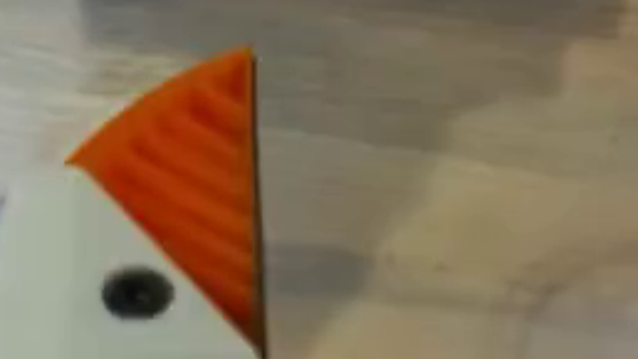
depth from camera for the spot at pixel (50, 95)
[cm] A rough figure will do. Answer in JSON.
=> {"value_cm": 30}
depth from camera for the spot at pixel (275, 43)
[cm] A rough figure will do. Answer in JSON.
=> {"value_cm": 31}
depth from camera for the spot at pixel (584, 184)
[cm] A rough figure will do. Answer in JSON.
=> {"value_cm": 35}
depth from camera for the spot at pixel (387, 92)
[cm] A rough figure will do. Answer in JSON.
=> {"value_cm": 32}
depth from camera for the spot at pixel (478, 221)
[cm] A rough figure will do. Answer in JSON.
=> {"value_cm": 35}
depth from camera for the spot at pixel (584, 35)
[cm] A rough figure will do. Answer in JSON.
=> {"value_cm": 33}
